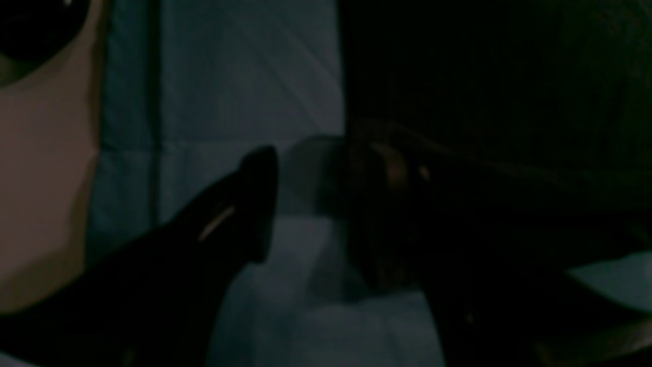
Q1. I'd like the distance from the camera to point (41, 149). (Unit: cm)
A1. 15.3 centimeters

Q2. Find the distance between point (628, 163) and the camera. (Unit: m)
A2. 0.209 meters

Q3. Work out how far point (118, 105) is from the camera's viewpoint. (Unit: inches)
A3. 6.3 inches

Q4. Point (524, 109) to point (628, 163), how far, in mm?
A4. 96 millimeters

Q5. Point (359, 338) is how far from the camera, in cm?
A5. 17.0 centimeters

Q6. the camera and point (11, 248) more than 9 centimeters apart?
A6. Yes

